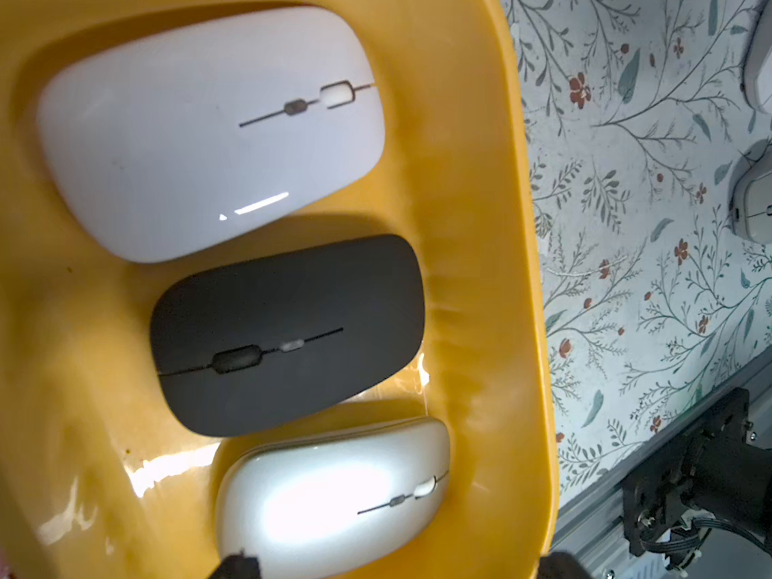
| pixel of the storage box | column 514, row 225 |
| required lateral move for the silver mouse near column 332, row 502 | left |
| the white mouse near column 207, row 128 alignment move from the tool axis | left: 0.053 metres; up: 0.073 metres |
